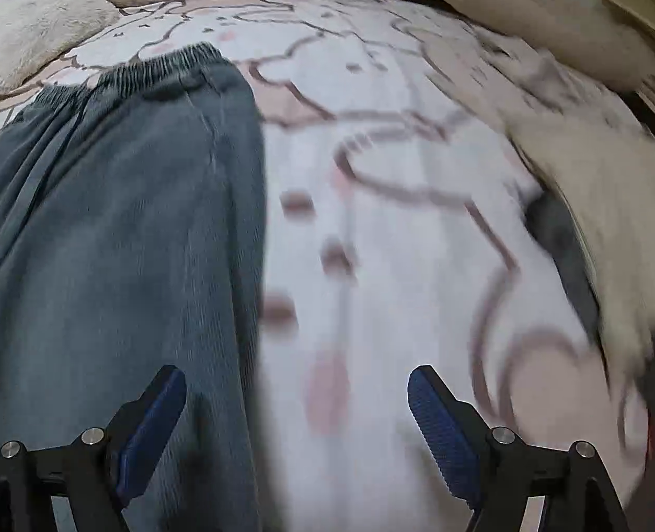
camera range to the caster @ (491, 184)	not in frame
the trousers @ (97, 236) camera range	0.186 m
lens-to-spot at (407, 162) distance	0.268 m
